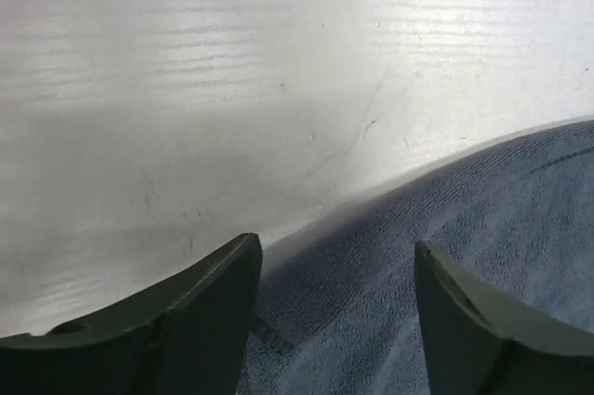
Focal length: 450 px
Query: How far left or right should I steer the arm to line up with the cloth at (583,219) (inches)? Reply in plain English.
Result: I need to move sideways to line up with the cloth at (583,219), and the move is 5.6 inches to the right.
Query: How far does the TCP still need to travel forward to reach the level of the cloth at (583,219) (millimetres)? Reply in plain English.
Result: In the pointing direction, the distance still to close between the jaws and the cloth at (583,219) is 76 millimetres.
